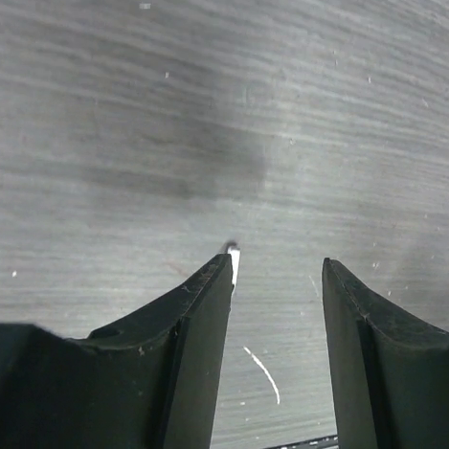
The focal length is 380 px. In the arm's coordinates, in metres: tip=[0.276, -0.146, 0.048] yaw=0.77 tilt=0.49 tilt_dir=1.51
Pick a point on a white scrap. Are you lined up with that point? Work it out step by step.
White scrap: at (258, 362)
Where the gripper would land: (247, 218)
Offset right in the picture ≈ 0.004 m
Offset up in the picture ≈ -0.112 m
Picture right, in the arm's axes = (cos(yaw), sin(yaw)) = (cos(0.77), sin(0.77)) = (0.718, 0.696)
Picture up, in the arm's axes = (-sin(yaw), cos(yaw)) = (-0.696, 0.718)
Move = offset right × picture right + offset up × picture up = 0.004 × (0.718, 0.696) + (-0.112) × (-0.696, 0.718) = (0.081, -0.078) m
New position = tip + move = (0.276, -0.146) + (0.081, -0.078) = (0.357, -0.224) m
Length of the move = √(0.081² + (-0.078)²) = 0.112 m
Lined up (within 0.02 m)? 0.112 ≥ 0.02, so no
